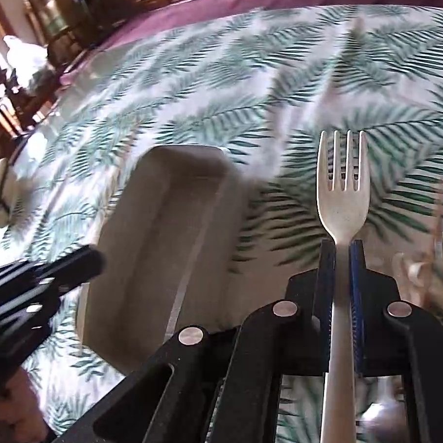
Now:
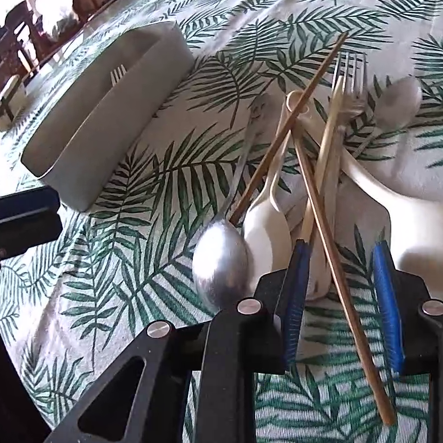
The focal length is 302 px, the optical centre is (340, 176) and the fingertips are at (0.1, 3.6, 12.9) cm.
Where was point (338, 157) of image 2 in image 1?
out of view
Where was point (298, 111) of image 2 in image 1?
[428, 284]
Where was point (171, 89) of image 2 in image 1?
[238, 232]
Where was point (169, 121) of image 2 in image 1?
[260, 281]
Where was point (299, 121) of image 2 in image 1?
[430, 293]
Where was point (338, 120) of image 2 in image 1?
out of view
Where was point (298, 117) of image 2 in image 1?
[429, 290]
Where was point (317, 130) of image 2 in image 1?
out of view
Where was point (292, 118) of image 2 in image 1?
[425, 294]
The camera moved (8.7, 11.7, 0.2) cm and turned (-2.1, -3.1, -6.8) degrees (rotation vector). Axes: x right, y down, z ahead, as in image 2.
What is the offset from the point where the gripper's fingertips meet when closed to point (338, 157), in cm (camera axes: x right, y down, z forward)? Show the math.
Match in image 1: out of view, so can't triangulate
Estimated depth ≈ 17.6 cm
Right of the camera = (x − centre x) × depth / focal length = (338 − 340) × 17.6 / 302 = -0.1 cm
Down from the camera = (y − centre y) × depth / focal length = (157 − 176) × 17.6 / 302 = -1.1 cm
From the fingertips = (right, down, depth) − fingertips = (-0.1, -1.1, 17.6) − (0.1, 3.6, 12.9) = (-0.2, -4.7, 4.7) cm
Between the fingers? no
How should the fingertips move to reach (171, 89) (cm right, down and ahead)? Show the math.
Match in image 1: (238, 232)
Lens distortion: too large to triangulate
Estimated depth ≈ 25.7 cm
Right of the camera ≈ -16.9 cm
Down from the camera ≈ -8.6 cm
From the fingertips = (right, down, depth) − fingertips = (-16.9, -8.6, 25.7) − (0.1, 3.6, 12.9) = (-17.0, -12.2, 12.8) cm
Between the fingers? no
